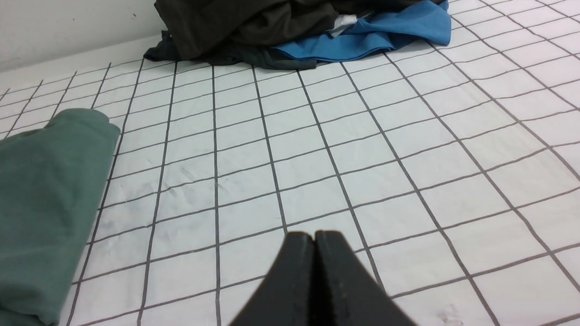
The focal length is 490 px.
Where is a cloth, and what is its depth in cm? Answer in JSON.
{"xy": [382, 31], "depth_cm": 53.5}
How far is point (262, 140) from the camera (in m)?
0.44
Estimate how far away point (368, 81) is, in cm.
48.8
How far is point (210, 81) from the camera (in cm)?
56.7
